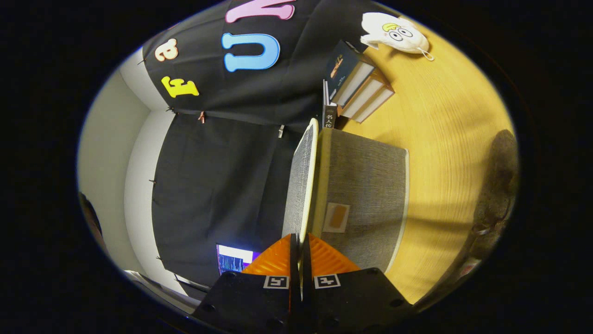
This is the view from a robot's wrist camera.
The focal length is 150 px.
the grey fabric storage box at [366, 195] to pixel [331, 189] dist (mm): 53
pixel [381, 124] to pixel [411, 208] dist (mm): 237
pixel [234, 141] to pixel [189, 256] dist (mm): 1201
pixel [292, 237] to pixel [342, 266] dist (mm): 64
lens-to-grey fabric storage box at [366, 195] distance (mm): 185
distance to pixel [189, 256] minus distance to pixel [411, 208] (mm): 628
